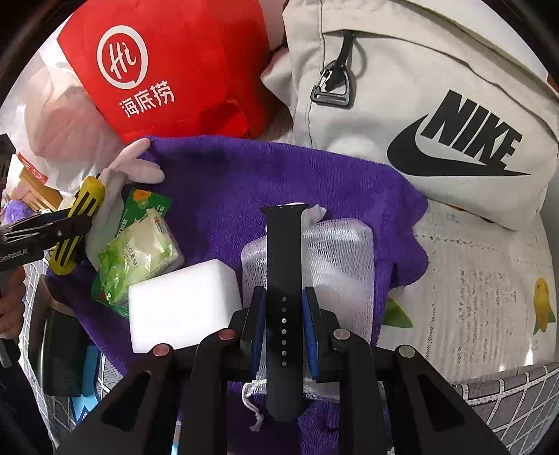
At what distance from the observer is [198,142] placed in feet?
0.628

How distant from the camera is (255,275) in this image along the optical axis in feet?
0.453

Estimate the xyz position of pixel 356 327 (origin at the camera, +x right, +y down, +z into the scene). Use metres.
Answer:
(0.037, 0.045, 0.098)

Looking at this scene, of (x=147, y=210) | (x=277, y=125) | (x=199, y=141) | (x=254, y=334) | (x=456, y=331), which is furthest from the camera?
(x=277, y=125)

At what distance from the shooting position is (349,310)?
0.345 feet

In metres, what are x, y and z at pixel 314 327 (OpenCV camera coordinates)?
(0.012, 0.036, 0.081)

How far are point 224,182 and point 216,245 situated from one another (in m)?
0.065

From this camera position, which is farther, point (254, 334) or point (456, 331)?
point (456, 331)

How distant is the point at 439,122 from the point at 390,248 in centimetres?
9.6

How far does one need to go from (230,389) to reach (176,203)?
0.173 m

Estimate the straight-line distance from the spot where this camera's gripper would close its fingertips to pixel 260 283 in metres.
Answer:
0.018

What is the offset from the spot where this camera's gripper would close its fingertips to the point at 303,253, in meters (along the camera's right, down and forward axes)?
(0.011, -0.027, 0.001)

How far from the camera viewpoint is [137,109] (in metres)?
0.176

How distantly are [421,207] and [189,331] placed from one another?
190 mm

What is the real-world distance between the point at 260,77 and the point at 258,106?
0.110 ft

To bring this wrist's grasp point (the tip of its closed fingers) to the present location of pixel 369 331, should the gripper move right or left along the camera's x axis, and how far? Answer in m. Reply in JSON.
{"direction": "right", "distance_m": 0.041}

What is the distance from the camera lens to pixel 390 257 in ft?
0.362

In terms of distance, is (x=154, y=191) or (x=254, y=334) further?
(x=154, y=191)

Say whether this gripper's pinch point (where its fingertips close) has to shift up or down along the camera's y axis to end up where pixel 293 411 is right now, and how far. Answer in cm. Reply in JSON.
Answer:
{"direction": "down", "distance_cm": 5.9}

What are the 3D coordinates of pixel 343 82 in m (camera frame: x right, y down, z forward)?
(0.043, -0.111, 0.120)

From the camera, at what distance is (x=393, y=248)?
4.40 inches

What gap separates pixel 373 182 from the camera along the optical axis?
140 mm

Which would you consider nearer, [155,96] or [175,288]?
[175,288]

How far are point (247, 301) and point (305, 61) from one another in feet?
0.619

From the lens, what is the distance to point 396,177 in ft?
0.439

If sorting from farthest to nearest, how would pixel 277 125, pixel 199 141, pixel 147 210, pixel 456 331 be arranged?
1. pixel 277 125
2. pixel 199 141
3. pixel 147 210
4. pixel 456 331

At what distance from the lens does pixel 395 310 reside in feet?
0.420
